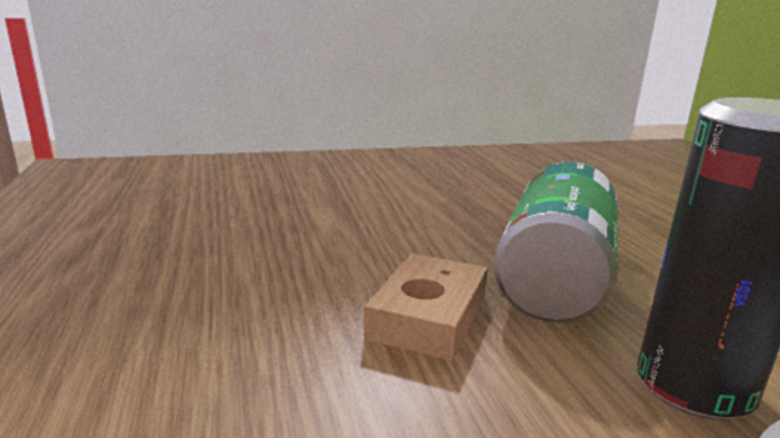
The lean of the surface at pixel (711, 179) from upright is 0°.
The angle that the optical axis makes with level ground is 21°.
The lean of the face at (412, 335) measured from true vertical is 0°.
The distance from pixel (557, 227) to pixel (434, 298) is 3.1 inches.
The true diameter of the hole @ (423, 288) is 1.0 inches.
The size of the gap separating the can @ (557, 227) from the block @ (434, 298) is 0.3 inches.
